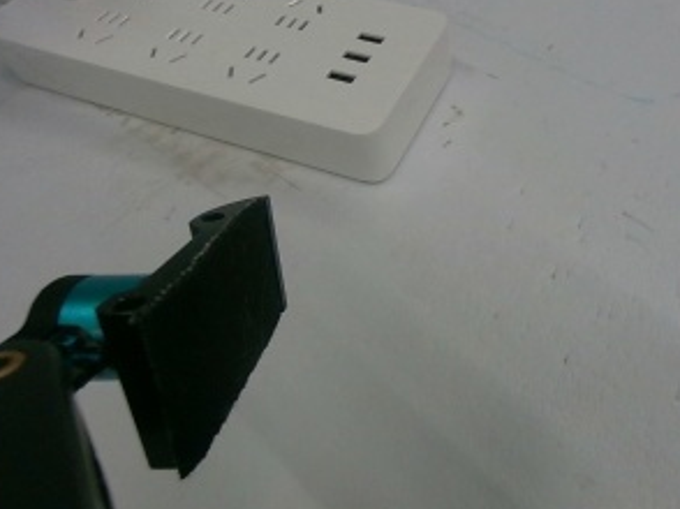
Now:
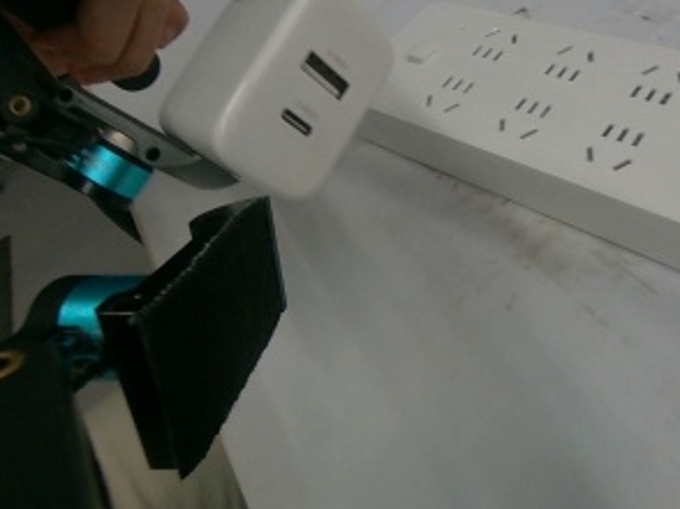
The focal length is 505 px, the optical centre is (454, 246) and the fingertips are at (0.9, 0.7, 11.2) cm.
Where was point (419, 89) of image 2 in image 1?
[72, 23]
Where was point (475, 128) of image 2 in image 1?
[125, 56]
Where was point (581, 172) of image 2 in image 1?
[221, 87]
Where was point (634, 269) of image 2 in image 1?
[285, 173]
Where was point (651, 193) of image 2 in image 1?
[279, 99]
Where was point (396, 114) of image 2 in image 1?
[43, 46]
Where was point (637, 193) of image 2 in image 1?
[267, 100]
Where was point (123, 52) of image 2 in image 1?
out of view
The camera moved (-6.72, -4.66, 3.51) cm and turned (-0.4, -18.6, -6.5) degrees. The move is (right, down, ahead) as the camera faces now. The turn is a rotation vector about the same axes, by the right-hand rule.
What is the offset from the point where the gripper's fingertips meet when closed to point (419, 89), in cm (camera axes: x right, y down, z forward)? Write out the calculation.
Same point in image 1: (72, 23)
Lens distortion: small
Without the rotation = (72, 23) rotated by (0.4, 18.6, 6.5) degrees = (306, 26)
Parallax in x = 306 - 419 = -113 px
Pixels from centre = 306 - 454 = -148 px
Depth = (focal length * move right - pixels from centre * move ahead) / parallax = (505 * (-6.72) - (-148) * 3.51) / (-113) = (-3393.6 - (-519.48)) / (-113) = -2874.12 / (-113) = 25.4 cm
Right of the camera = (x - centre x) * depth / focal length = (419 - 454) * 25.4 / 505 = -1.8 cm
Down from the camera = (y - centre y) * depth / focal length = (89 - 246) * 25.4 / 505 = -7.9 cm
Offset = (right, down, depth) - fingertips = (-1.8, -7.9, 25.4) - (0.9, 0.7, 11.2) = (-2.7, -8.6, 14.2) cm
Between the fingers? no
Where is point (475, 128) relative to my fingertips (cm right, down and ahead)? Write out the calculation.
Same point in image 1: (125, 56)
Lens distortion: small
Without the rotation = (125, 56) rotated by (0.4, 18.6, 6.5) degrees = (342, 54)
Parallax in x = 342 - 475 = -133 px
Pixels from centre = 342 - 454 = -112 px
Depth = (focal length * move right - pixels from centre * move ahead) / parallax = (505 * (-6.72) - (-112) * 3.51) / (-133) = (-3393.6 - (-393.12)) / (-133) = -3000.48 / (-133) = 22.6 cm
Right of the camera = (x - centre x) * depth / focal length = (475 - 454) * 22.6 / 505 = 0.9 cm
Down from the camera = (y - centre y) * depth / focal length = (128 - 246) * 22.6 / 505 = -5.3 cm
Offset = (right, down, depth) - fingertips = (0.9, -5.3, 22.6) - (0.9, 0.7, 11.2) = (0.0, -6.0, 11.4) cm
Between the fingers? no
